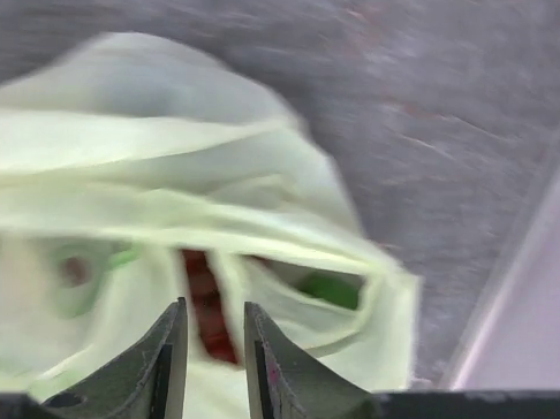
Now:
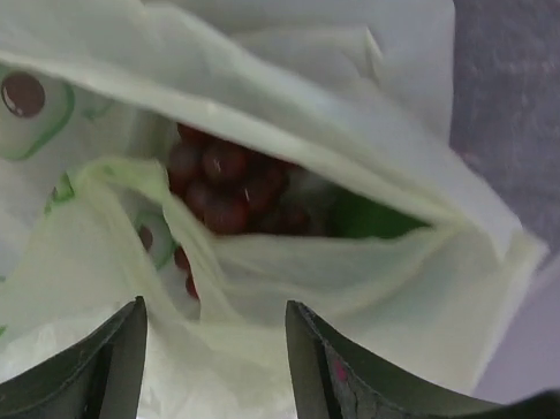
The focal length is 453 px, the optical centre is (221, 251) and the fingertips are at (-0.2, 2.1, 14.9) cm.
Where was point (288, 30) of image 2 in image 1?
[233, 185]
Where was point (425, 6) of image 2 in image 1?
[310, 157]
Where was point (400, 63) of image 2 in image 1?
[306, 190]
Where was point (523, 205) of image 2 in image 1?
[437, 269]
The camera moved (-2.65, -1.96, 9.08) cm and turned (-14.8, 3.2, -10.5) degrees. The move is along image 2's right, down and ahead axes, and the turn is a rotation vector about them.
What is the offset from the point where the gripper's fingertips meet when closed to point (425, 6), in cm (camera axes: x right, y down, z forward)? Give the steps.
Match in image 1: (310, 157)
Lens distortion: small
Without the rotation = (310, 157) rotated by (14.8, -3.2, 10.5) degrees = (319, 45)
Parallax in x = 319 - 425 = -106 px
Pixels from centre = 319 - 221 = 98 px
Depth = (focal length · move right - pixels from centre · move ahead) / parallax = (453 · (-2.65) - 98 · 9.08) / (-106) = (-1200.45 - 889.84) / (-106) = -2090.29 / (-106) = 19.7 cm
Right of the camera ≈ 9.0 cm
Down from the camera ≈ -10.9 cm
From the fingertips = (right, down, depth) - fingertips = (9.0, -10.9, 19.7) - (-0.2, 2.1, 14.9) = (9.2, -13.0, 4.8) cm
Between the fingers? no
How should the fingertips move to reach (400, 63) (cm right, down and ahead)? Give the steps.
Match in image 1: (306, 190)
Lens distortion: small
Without the rotation = (306, 190) rotated by (14.8, -3.2, 10.5) degrees = (306, 81)
Parallax in x = 306 - 400 = -94 px
Pixels from centre = 306 - 221 = 85 px
Depth = (focal length · move right - pixels from centre · move ahead) / parallax = (453 · (-2.65) - 85 · 9.08) / (-94) = (-1200.45 - 771.8) / (-94) = -1972.25 / (-94) = 21.0 cm
Right of the camera = (x - centre x) · depth / focal length = (400 - 221) · 21.0 / 453 = 8.3 cm
Down from the camera = (y - centre y) · depth / focal length = (63 - 251) · 21.0 / 453 = -8.7 cm
From the fingertips = (right, down, depth) - fingertips = (8.3, -8.7, 21.0) - (-0.2, 2.1, 14.9) = (8.5, -10.8, 6.1) cm
Between the fingers? no
